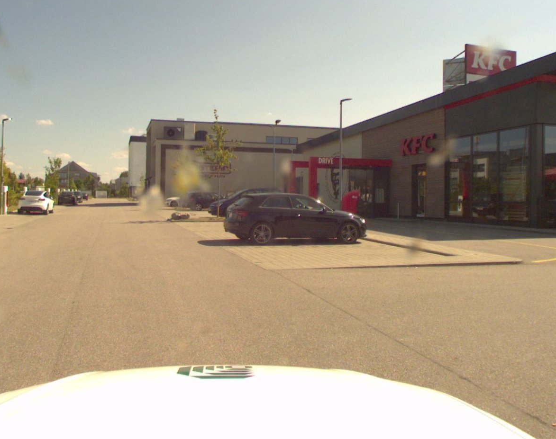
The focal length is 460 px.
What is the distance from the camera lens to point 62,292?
21.7ft

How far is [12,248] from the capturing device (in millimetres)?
12048

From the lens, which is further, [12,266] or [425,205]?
[425,205]

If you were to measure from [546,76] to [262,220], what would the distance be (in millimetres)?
13743

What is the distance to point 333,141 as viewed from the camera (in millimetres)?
35418

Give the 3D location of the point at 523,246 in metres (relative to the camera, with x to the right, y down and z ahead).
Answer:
(6.57, 0.69, 13.91)

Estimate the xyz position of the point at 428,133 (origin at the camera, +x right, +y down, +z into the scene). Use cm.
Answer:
(763, -449, 2538)

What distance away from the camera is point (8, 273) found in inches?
319

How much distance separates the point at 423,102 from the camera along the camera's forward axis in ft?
82.7

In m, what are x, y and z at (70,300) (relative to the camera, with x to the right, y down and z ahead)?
(-2.95, 1.13, 6.20)

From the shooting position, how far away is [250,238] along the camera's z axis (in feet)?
41.3

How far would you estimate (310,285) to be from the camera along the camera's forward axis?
7444mm

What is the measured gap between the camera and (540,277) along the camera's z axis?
9116 millimetres

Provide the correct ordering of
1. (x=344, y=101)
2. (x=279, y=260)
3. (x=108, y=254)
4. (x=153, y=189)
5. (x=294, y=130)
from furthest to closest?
(x=294, y=130) > (x=153, y=189) > (x=344, y=101) > (x=108, y=254) > (x=279, y=260)

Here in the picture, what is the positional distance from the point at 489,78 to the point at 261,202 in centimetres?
1381

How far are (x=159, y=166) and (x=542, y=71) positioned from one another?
1422 inches

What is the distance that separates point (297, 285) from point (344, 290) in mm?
714

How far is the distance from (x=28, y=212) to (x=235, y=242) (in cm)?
2132

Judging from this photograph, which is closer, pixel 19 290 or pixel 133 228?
pixel 19 290

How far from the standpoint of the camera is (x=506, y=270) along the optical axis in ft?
32.0

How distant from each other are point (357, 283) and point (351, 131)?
25.6 meters

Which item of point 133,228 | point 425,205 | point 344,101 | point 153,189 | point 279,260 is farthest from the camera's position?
point 153,189

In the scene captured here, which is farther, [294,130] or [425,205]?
[294,130]
